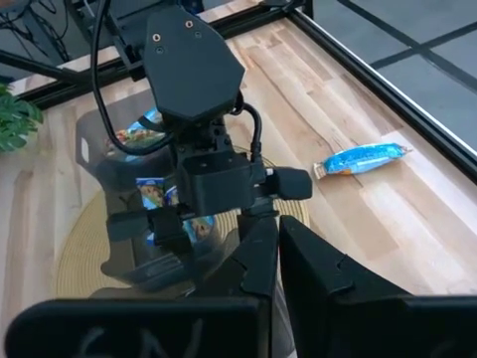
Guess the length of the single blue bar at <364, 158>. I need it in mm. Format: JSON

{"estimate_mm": 140}

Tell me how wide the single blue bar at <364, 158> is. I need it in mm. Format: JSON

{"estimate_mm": 37}

